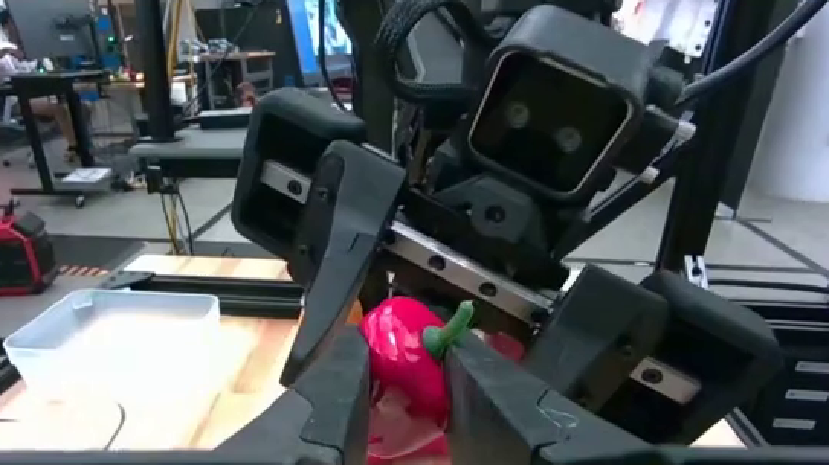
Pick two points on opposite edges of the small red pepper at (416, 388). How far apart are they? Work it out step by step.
Actual span: about 3.1 cm
Edge pixels: (416, 301), (416, 450)
Span in pixels = 450 - 301 = 149 px
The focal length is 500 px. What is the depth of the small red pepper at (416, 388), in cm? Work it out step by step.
Distance = focal length * actual span / span in pixels = 500 * 3.1 / 149 = 10.4 cm
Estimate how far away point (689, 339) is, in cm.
15.3
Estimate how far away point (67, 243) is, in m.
3.053
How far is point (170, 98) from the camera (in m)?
0.991
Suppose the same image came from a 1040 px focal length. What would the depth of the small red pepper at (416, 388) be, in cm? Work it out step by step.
Distance = focal length * actual span / span in pixels = 1040 * 3.1 / 149 = 21.6 cm
